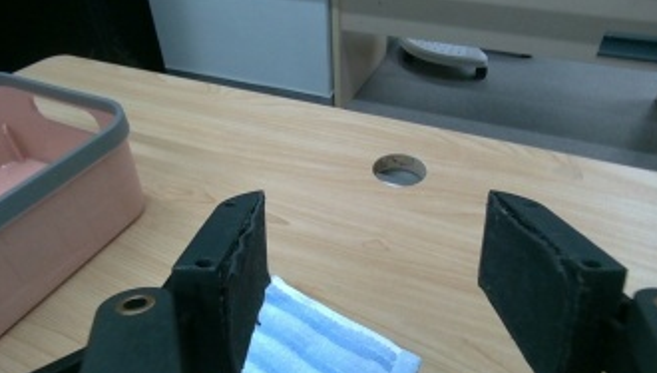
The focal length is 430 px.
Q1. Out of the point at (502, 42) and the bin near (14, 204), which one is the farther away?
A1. The point at (502, 42) sits farther back.

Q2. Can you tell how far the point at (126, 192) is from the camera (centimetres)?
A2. 33.5cm from the camera.

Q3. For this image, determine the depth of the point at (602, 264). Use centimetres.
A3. About 6.7cm.

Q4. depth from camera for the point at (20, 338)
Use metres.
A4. The point at (20, 338) sits about 0.276m away.

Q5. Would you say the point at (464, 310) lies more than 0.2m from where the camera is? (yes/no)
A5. yes

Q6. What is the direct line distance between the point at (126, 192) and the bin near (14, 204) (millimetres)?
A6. Straight line: 87mm.

